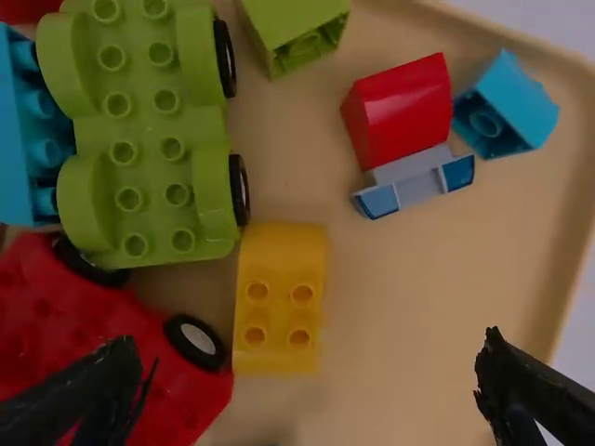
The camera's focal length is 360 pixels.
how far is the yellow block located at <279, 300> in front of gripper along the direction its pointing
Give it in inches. 1.5 inches
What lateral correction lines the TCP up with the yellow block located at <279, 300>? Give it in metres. 0.010 metres to the left
